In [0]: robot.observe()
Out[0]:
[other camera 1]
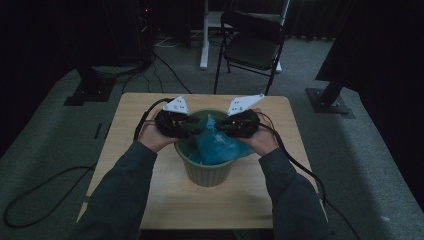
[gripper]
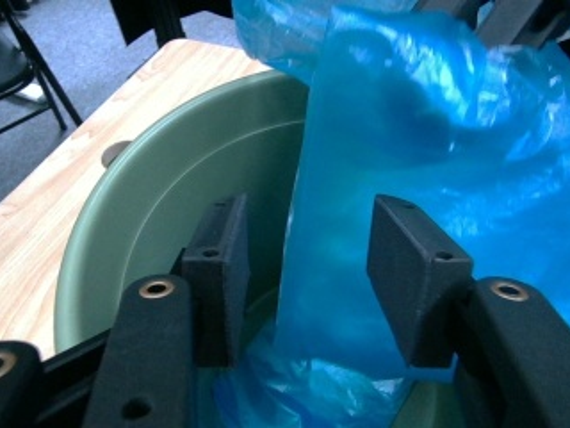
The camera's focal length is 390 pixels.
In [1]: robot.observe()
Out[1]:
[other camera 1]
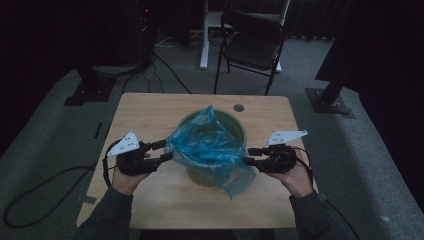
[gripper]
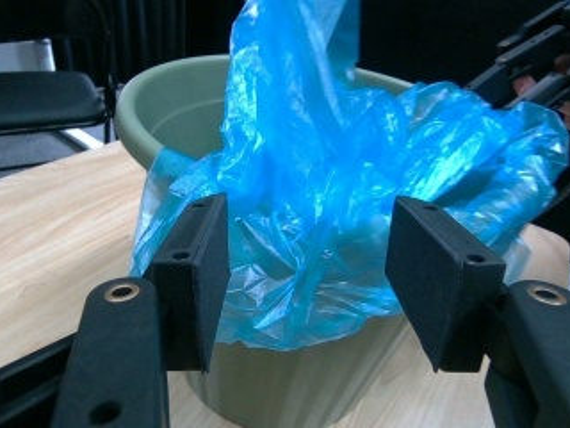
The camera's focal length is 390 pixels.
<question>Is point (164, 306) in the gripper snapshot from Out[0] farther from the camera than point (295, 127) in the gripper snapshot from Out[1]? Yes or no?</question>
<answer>No.</answer>
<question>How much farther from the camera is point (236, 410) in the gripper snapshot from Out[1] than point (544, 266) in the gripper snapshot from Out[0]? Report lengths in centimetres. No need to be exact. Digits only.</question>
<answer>10</answer>
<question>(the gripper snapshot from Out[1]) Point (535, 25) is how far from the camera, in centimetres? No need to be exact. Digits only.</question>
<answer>28</answer>
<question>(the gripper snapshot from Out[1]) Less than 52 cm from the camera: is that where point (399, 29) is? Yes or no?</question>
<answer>No.</answer>
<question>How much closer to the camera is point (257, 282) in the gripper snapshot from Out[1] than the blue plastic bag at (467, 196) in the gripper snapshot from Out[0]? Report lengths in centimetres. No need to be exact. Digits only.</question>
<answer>2</answer>
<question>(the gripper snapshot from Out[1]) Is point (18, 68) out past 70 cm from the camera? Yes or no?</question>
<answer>Yes.</answer>
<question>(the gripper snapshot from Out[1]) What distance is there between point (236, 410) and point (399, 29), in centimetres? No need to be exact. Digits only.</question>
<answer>118</answer>
